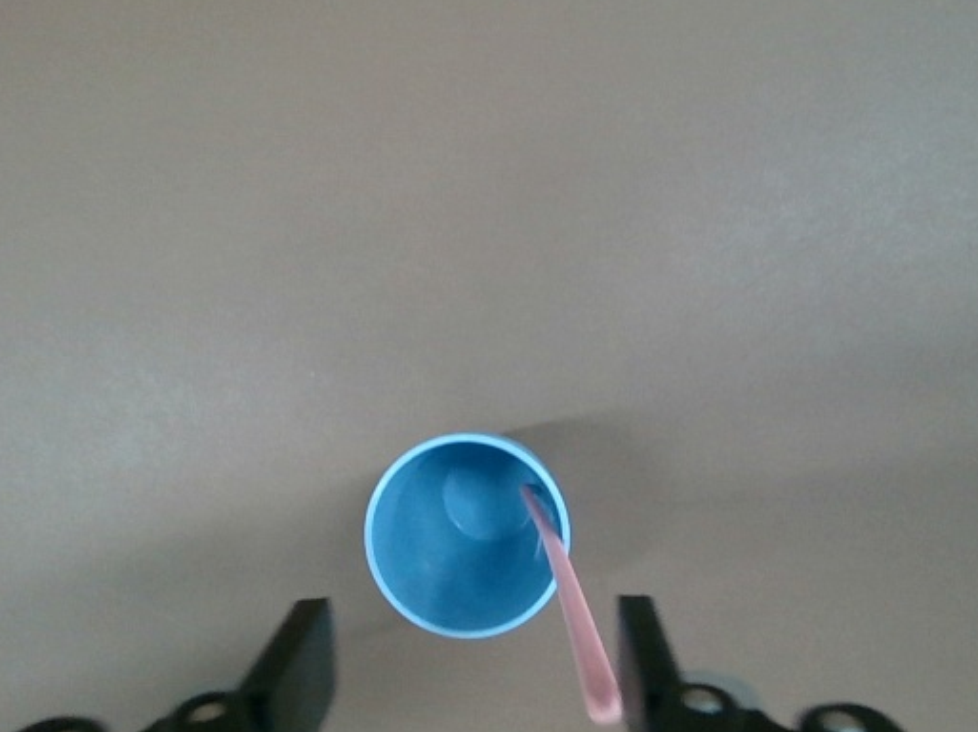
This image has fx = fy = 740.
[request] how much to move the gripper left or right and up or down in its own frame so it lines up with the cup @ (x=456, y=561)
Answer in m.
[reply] left: 0.019 m, then down: 0.057 m
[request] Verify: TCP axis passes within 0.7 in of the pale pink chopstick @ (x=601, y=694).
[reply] no
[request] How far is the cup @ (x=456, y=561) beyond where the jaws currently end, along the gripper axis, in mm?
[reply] 180 mm
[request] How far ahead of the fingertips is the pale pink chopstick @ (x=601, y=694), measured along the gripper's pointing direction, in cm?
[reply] 1.7 cm
